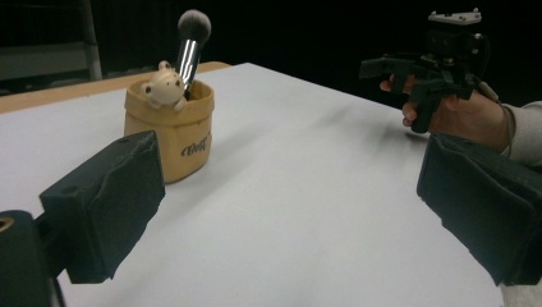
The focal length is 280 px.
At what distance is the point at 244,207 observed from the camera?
9.78 inches

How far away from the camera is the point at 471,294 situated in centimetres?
20.8

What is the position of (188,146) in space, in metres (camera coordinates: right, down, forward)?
(-0.074, -0.007, 0.249)

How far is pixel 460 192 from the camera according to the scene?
0.075 metres

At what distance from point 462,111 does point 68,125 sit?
502 mm

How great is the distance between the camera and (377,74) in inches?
16.13

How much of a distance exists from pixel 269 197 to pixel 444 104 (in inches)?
11.88

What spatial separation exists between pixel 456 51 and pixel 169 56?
108.45 inches

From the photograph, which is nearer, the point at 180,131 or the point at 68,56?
the point at 180,131

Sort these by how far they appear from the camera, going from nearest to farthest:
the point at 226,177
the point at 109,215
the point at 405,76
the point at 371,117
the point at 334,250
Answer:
the point at 109,215 < the point at 334,250 < the point at 226,177 < the point at 405,76 < the point at 371,117

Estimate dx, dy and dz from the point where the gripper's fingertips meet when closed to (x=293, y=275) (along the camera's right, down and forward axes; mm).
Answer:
(6, 85, 85)

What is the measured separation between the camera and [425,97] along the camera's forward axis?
13.05 inches

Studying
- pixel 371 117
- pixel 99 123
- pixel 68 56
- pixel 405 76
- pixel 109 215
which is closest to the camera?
pixel 109 215

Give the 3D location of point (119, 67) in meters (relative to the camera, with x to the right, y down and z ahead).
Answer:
(-1.262, -0.720, 2.294)

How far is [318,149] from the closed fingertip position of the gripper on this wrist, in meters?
0.265

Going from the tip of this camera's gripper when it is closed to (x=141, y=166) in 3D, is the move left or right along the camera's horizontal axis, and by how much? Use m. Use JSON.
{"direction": "left", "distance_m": 0.047}

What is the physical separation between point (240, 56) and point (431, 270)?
1.074 metres

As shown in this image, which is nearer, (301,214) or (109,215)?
(109,215)

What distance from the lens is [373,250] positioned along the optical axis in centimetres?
23.1

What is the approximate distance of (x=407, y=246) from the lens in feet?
0.792

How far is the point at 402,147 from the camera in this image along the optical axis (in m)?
0.423

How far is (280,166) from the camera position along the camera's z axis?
317 millimetres

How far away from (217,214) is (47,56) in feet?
5.727

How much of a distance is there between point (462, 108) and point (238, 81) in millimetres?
391

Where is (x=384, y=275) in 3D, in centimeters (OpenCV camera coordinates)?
(8.6, 9.3, 20.9)

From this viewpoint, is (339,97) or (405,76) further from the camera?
(339,97)

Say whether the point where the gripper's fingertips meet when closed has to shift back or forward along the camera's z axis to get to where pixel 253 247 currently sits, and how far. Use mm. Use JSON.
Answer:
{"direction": "forward", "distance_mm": 100}
